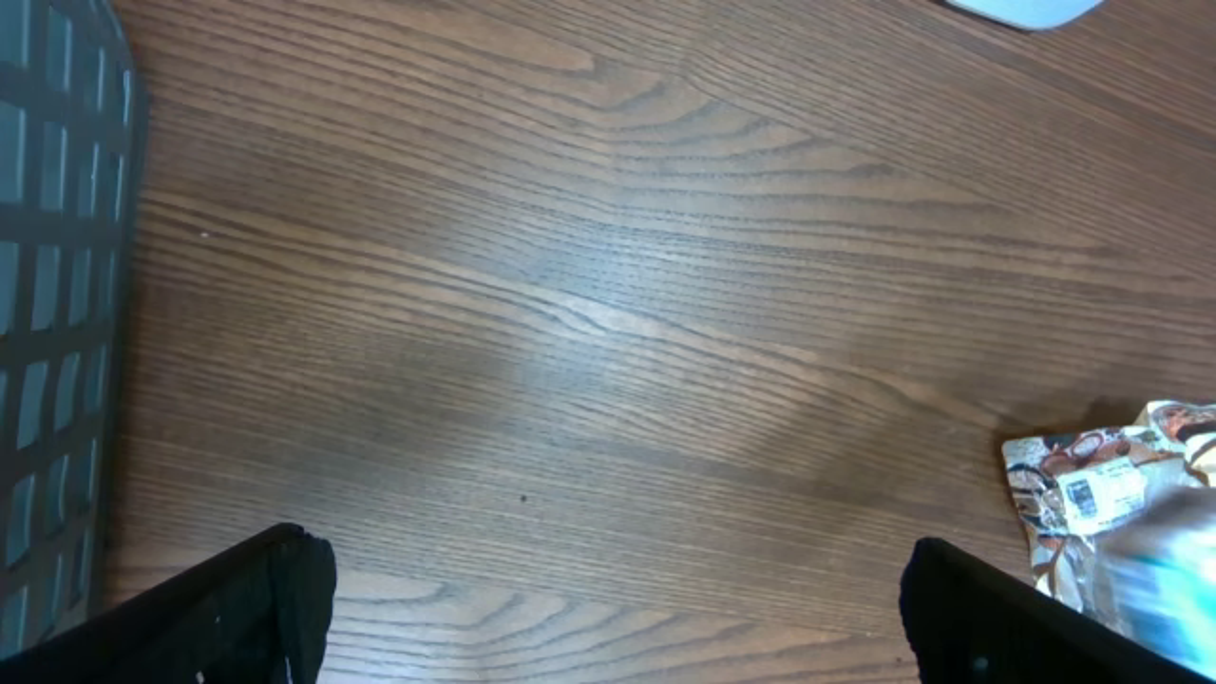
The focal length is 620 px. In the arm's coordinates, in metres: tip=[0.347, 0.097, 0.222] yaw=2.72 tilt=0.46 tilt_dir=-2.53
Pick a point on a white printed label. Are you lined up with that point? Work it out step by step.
White printed label: at (1104, 487)
Spot straight below the gripper: (500, 377)
Gap right in the image ≈ 0.365 m
Gap up in the image ≈ -0.071 m
Image right, in the arm's axes = (cos(yaw), sin(yaw)) = (cos(2.72), sin(2.72)) = (-0.912, 0.409)
Image up, in the arm's axes = (-sin(yaw), cos(yaw)) = (-0.409, -0.912)
Move = gap right × image right + gap up × image up = 0.365 × (-0.912, 0.409) + (-0.071) × (-0.409, -0.912) = (-0.304, 0.214) m
New position = tip + move = (0.347, 0.097) + (-0.304, 0.214) = (0.043, 0.311) m
Distance to move = √((-0.304)² + 0.214²) = 0.372 m
Lined up (within 0.02 m)? 0.372 ≥ 0.02, so no
